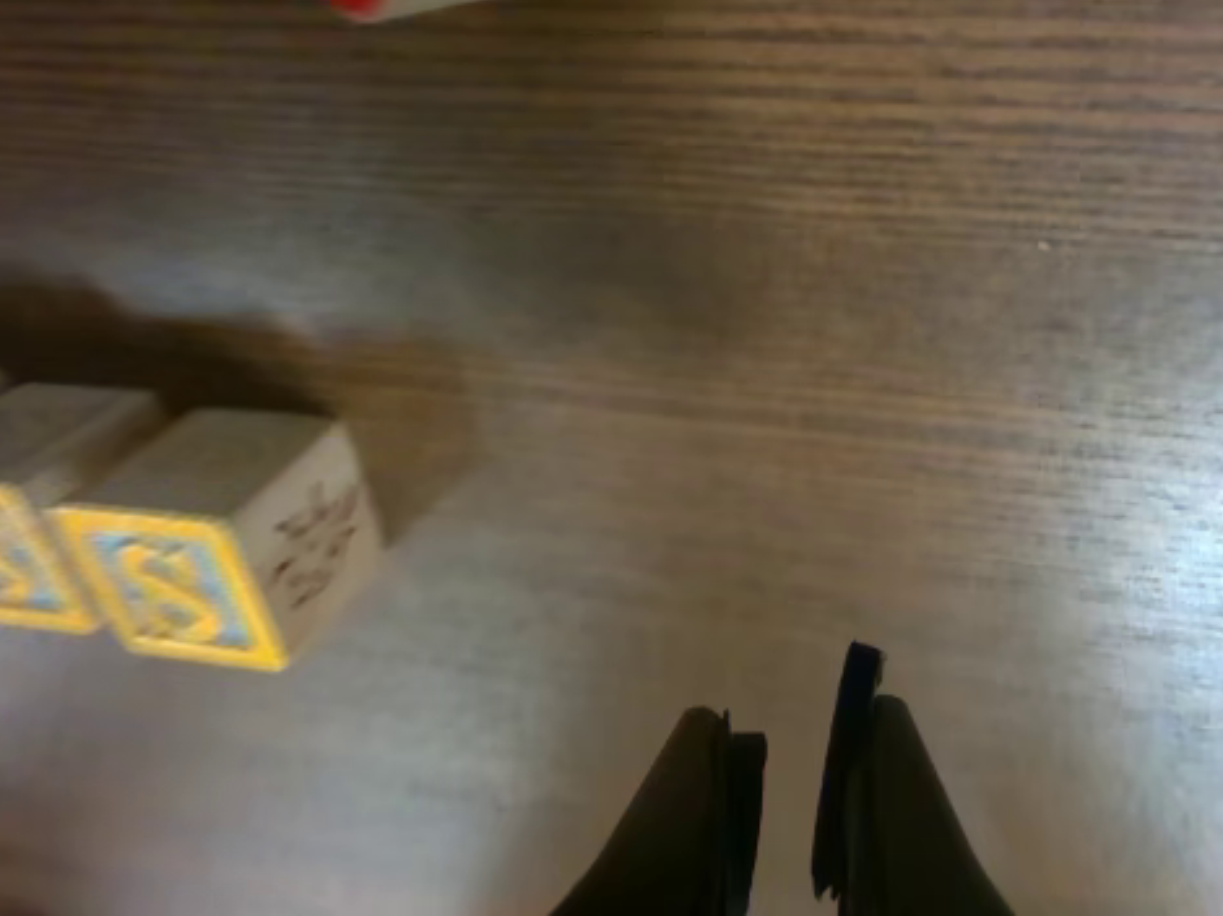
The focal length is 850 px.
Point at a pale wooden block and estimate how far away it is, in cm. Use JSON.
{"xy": [222, 537], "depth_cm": 12.1}
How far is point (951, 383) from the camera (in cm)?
12.0
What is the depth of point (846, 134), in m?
0.105
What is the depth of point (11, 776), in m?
0.238
